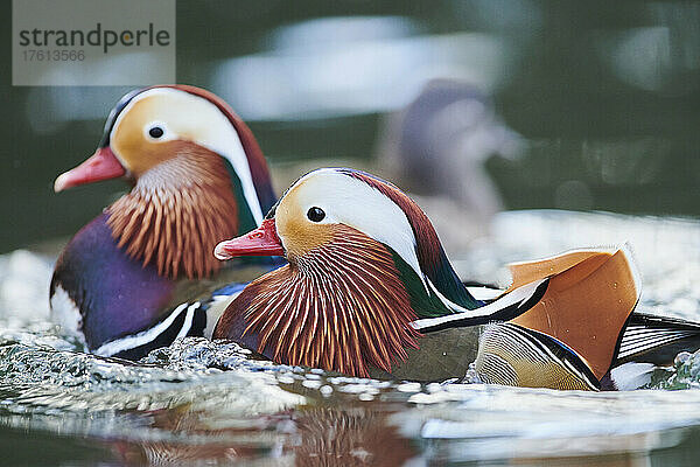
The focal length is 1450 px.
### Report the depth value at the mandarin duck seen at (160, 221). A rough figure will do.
It's roughly 25 in from the lens.

